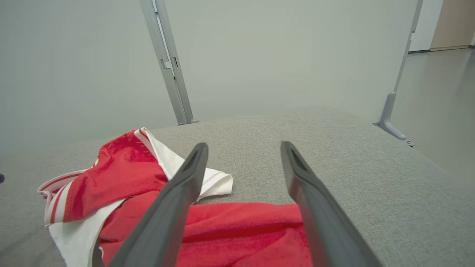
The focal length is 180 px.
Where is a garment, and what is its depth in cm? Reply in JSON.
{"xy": [132, 170], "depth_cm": 23.0}
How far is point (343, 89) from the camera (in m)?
0.838
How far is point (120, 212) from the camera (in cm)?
18.7
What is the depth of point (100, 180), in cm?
21.4
